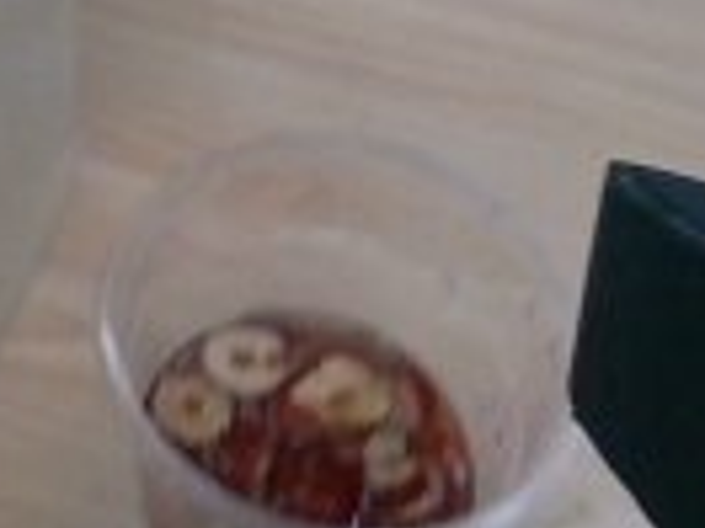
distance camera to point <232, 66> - 13.2 inches
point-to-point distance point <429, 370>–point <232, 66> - 5.9 inches
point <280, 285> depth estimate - 8.4 inches
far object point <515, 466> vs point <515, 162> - point <515, 162>
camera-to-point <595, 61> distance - 14.0 inches
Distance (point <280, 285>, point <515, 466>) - 2.2 inches
